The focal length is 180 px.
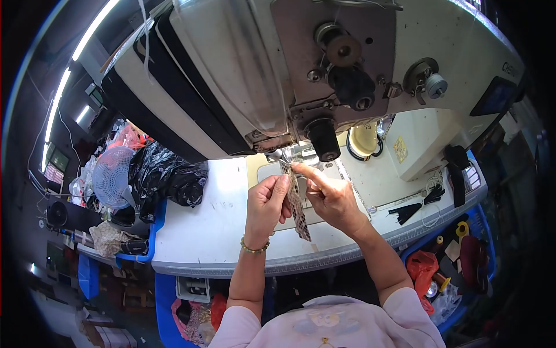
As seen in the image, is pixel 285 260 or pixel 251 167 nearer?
pixel 285 260

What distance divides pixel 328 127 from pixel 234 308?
1.114 ft

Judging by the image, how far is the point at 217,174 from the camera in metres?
0.554

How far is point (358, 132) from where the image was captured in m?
0.180

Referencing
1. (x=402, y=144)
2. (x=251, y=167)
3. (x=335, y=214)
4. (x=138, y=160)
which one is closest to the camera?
(x=335, y=214)

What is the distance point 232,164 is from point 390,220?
48.0 centimetres

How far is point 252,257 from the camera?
27.1 centimetres

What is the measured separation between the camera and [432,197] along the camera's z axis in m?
0.326

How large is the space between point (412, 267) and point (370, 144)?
1.679ft

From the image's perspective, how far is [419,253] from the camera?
0.404 m

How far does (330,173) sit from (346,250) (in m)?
0.188

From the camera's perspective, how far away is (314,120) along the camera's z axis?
12.8cm

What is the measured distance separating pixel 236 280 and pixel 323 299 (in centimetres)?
25.4

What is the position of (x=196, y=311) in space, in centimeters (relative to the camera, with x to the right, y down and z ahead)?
(-40.1, 67.7, 62.8)

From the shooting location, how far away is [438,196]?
0.322 m

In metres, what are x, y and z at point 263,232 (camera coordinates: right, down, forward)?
(-0.019, 0.081, 0.247)

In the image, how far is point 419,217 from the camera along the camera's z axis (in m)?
0.322

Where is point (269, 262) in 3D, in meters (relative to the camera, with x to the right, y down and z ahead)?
(-0.018, 0.204, 0.384)

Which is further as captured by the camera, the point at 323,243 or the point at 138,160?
the point at 138,160

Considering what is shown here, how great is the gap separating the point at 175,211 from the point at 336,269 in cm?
60.7

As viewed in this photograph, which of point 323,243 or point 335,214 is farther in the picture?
point 323,243

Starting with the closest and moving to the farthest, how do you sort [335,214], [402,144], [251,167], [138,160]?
[335,214] → [402,144] → [251,167] → [138,160]

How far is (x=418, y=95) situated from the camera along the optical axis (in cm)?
8.9
